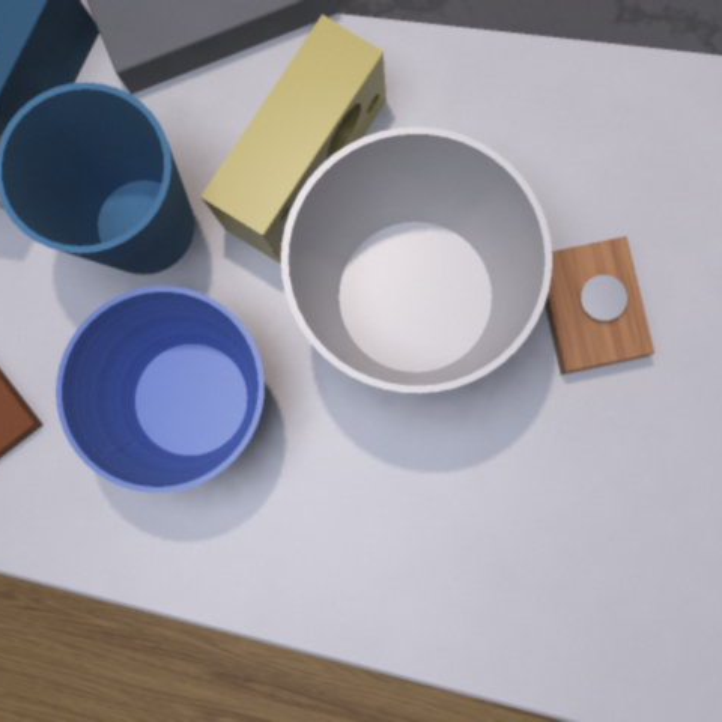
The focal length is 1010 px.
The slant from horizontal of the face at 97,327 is 79°.
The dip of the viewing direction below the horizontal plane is 83°.
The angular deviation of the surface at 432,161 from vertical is 8°.
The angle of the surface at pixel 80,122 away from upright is 6°.
